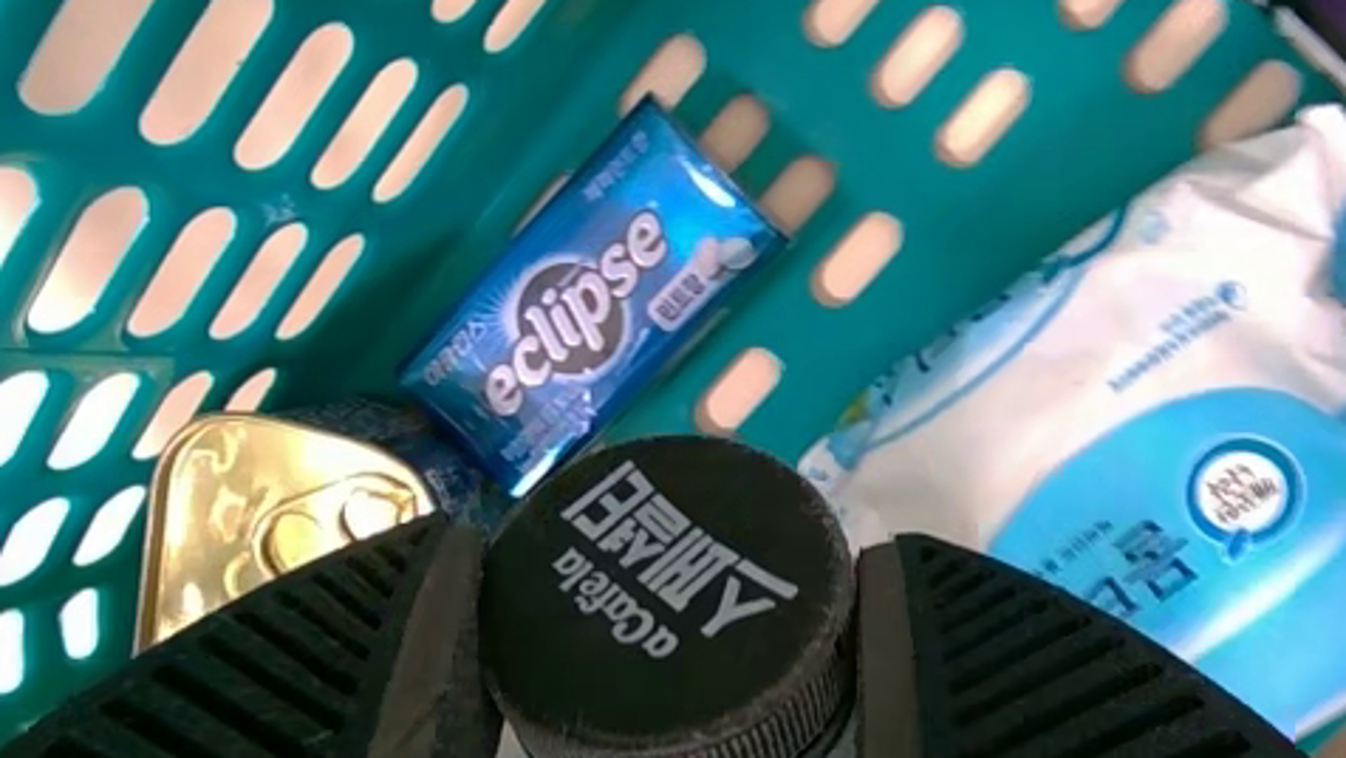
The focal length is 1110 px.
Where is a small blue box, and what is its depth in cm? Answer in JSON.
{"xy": [634, 253], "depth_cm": 20.7}
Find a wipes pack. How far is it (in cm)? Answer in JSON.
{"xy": [1200, 422], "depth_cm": 18.9}
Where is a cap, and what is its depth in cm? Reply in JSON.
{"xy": [668, 589], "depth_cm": 11.4}
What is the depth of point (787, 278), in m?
0.229
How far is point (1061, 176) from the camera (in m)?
0.218
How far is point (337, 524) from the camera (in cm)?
19.8
